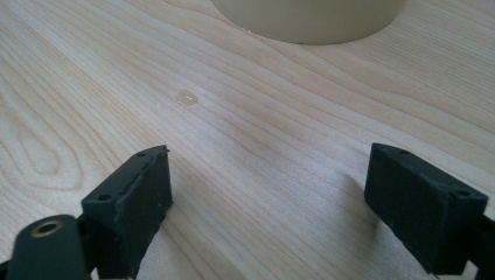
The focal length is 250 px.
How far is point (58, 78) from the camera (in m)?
0.132
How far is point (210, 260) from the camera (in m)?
0.090
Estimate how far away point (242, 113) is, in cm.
12.1
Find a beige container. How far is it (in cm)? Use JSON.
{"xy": [301, 21], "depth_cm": 13.3}
